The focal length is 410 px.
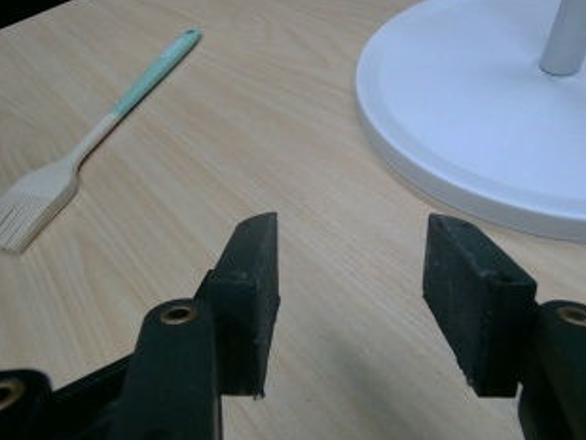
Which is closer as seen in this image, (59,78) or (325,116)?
(325,116)

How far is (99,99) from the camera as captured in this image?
10.91 inches

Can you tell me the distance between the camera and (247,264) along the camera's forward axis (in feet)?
0.254

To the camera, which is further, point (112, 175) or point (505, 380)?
point (112, 175)

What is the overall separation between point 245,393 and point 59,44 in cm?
36.9

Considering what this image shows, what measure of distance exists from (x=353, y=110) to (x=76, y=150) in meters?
0.155

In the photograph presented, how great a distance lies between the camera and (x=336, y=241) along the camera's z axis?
0.170 meters

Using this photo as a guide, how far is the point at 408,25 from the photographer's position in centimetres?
24.9

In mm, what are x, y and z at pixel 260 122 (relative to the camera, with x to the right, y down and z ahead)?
(-18, -54, 232)

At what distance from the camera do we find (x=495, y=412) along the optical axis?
120mm

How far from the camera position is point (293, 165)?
0.671ft

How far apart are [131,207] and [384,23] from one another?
0.678 ft

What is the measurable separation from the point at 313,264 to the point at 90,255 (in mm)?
102

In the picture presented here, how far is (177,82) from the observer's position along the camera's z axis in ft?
0.902

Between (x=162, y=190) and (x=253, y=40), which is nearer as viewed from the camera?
(x=162, y=190)

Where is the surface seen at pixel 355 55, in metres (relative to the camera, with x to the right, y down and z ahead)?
(0.040, -0.104, 0.260)

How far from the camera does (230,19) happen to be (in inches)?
12.69
